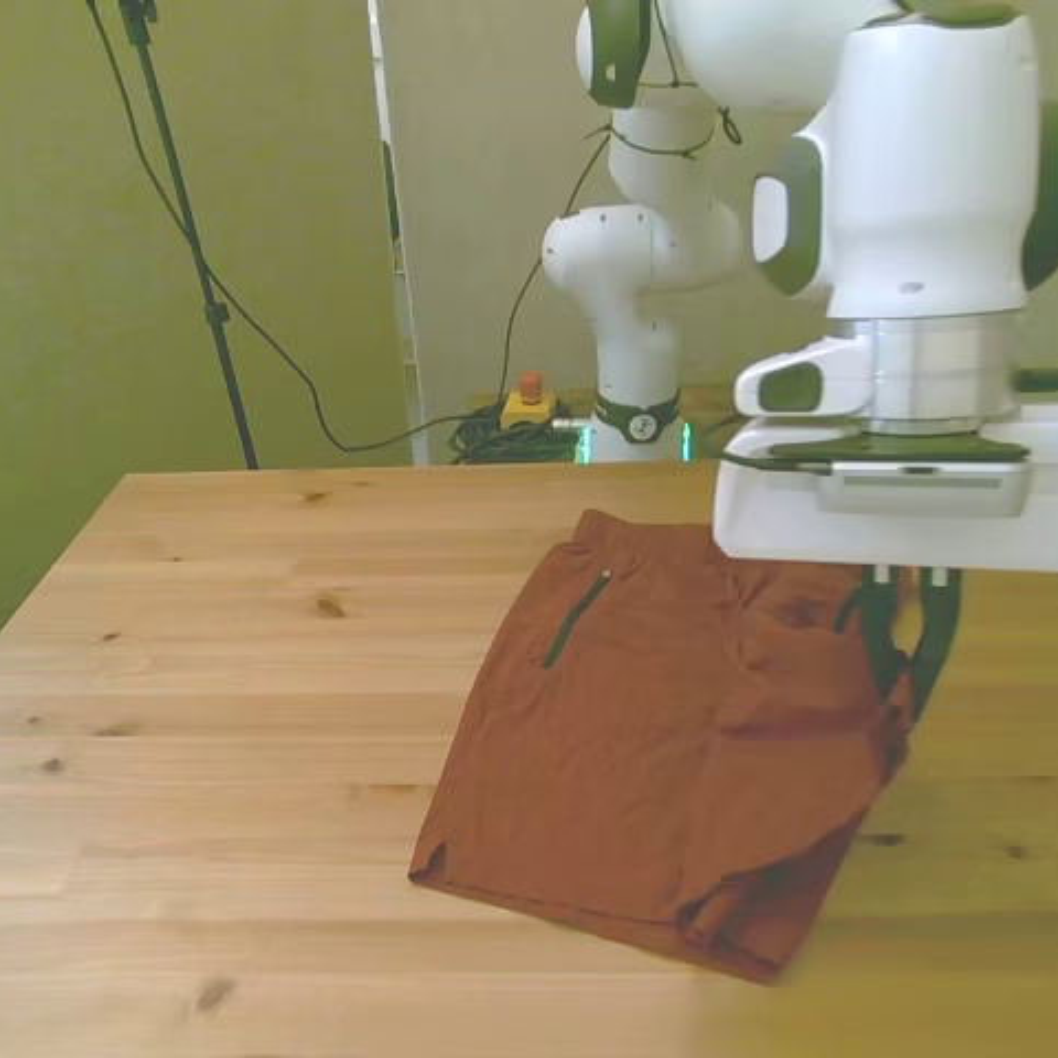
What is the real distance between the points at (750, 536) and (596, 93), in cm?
50.3
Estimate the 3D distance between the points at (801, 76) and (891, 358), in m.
0.302
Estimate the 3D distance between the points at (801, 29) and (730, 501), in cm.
33.6
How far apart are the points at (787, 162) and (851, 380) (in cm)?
12.2
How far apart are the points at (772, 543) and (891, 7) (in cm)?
36.2
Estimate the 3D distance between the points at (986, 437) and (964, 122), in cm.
13.8
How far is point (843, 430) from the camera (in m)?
0.420
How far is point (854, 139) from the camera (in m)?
0.385
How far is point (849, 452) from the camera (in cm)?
43.1
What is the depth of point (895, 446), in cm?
41.1
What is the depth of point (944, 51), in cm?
35.2
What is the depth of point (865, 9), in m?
0.550
